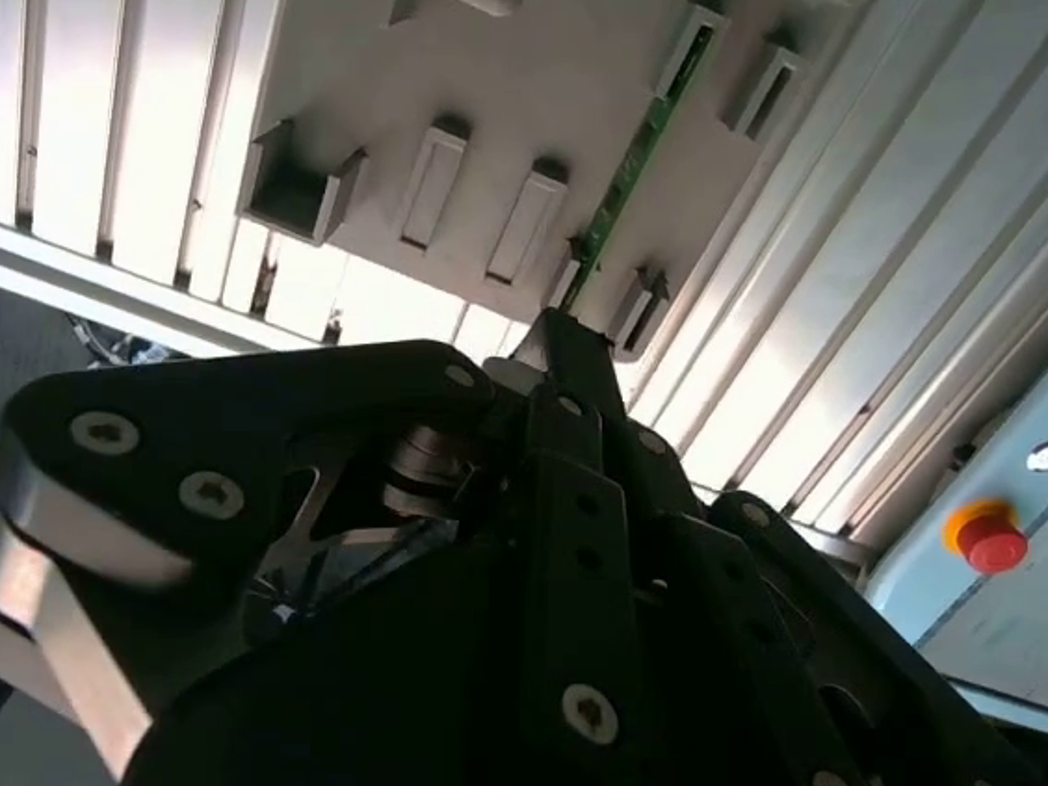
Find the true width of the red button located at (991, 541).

3.0 centimetres.

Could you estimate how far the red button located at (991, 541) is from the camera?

36.0 centimetres.

